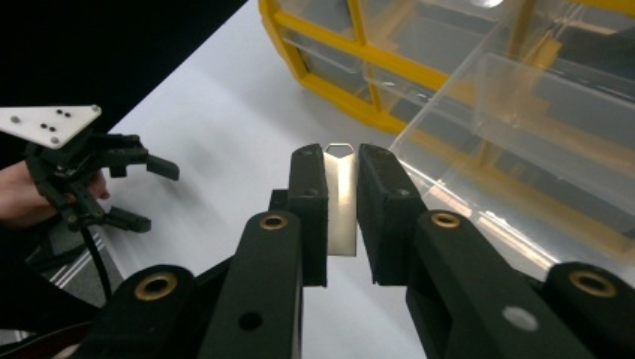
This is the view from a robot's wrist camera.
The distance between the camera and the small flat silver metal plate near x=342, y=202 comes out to 97 millimetres.
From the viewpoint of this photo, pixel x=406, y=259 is 83 millimetres away.
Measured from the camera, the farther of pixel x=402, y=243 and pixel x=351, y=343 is pixel x=351, y=343.
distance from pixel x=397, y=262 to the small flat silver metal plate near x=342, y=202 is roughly 24 millimetres
